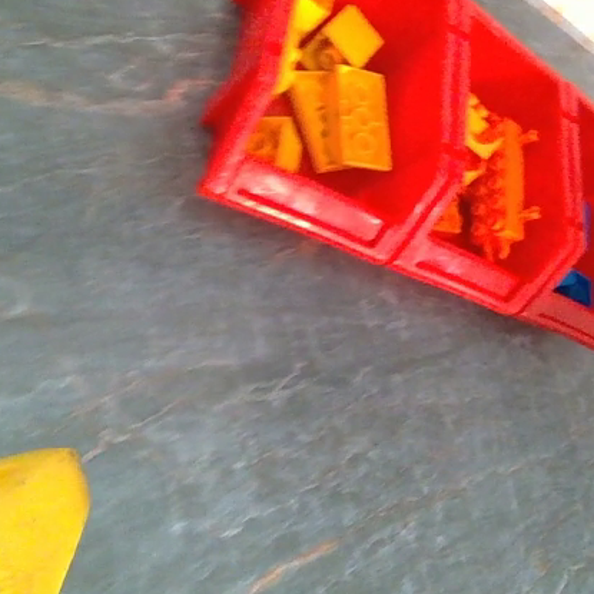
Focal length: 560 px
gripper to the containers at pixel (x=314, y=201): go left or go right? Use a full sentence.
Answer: With the gripper as reference, the containers at pixel (x=314, y=201) sits to the left.
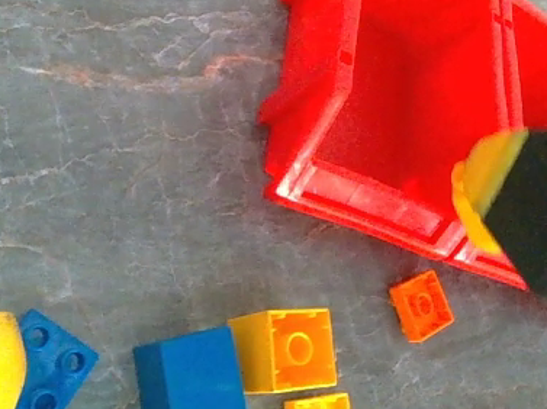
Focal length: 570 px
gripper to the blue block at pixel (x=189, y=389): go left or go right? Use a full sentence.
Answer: With the gripper as reference, the blue block at pixel (x=189, y=389) sits to the left.
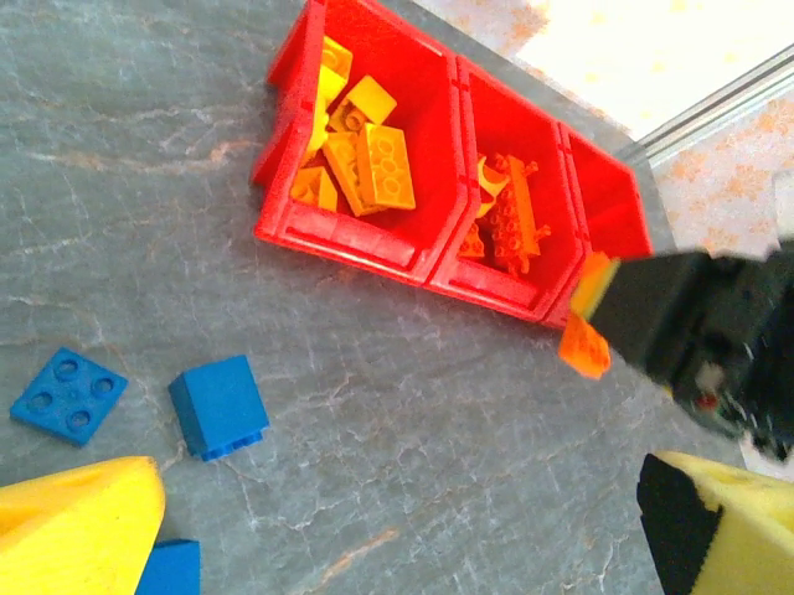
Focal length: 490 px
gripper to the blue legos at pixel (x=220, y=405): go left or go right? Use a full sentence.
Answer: With the gripper as reference, the blue legos at pixel (x=220, y=405) sits to the left.
